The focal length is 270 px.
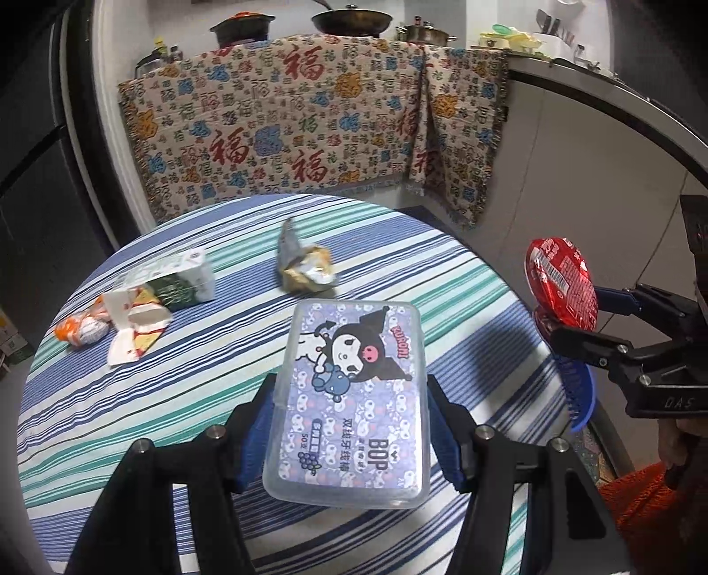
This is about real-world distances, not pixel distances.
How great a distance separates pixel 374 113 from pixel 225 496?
3.194 feet

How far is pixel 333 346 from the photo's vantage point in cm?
10.7

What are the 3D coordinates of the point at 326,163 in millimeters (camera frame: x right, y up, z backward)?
(-79, 475, -821)

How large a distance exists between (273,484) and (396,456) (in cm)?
4.3

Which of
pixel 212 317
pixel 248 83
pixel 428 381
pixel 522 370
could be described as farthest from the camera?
pixel 248 83

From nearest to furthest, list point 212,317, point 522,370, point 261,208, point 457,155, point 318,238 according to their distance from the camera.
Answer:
point 522,370 < point 212,317 < point 318,238 < point 261,208 < point 457,155

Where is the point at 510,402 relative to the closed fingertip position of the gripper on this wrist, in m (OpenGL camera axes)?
(0.132, -0.045, -0.054)

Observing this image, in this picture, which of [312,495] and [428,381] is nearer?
[312,495]

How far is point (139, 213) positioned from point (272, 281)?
0.720 metres

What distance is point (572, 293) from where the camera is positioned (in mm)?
129

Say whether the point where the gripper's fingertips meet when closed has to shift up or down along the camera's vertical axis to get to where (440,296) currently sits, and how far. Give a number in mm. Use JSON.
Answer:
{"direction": "up", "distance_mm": 44}

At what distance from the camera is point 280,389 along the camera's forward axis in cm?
9.6

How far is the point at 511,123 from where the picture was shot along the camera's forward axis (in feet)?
1.751

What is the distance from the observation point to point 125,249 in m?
0.345

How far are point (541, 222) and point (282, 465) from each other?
0.800 meters

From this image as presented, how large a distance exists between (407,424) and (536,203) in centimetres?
76.7

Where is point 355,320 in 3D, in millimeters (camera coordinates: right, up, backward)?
(2, -6, -115)

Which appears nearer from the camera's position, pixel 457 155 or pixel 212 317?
pixel 212 317

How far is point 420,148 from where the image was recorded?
82.3cm

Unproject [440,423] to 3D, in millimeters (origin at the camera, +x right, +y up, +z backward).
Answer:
(31, -41, -83)

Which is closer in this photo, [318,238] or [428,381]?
[428,381]

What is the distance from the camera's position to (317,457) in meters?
0.079

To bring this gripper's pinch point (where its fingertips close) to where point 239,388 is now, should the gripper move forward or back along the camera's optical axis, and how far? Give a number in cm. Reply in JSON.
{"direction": "forward", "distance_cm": 6.6}

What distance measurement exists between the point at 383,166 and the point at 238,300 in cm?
85.6

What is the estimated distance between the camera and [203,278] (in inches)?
9.55

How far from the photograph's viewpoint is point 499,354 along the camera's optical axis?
0.712 ft

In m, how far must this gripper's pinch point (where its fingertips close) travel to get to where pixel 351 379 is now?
0.034
